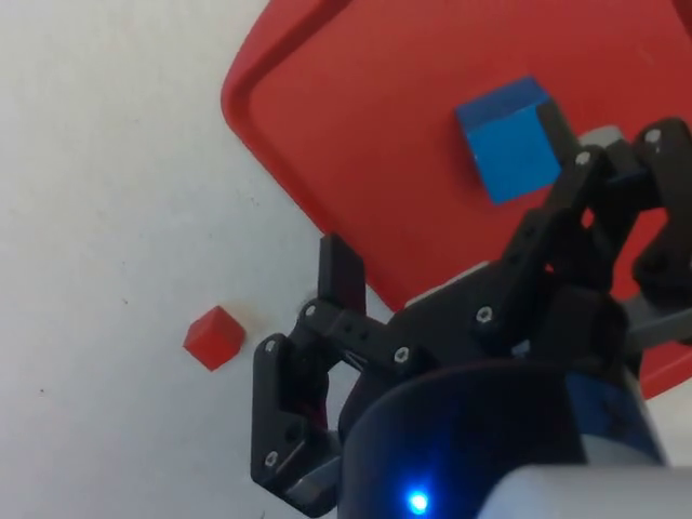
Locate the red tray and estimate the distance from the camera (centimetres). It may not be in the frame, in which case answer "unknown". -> <357, 142>, 42 centimeters
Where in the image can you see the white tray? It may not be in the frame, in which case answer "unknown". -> unknown
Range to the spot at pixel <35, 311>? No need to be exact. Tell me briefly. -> The distance between the lens and the spot at pixel <35, 311> is 49 centimeters.
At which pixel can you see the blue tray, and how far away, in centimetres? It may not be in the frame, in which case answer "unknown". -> unknown
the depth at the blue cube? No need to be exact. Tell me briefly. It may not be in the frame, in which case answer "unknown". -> Along the camera's viewing axis, the blue cube is 37 centimeters out.
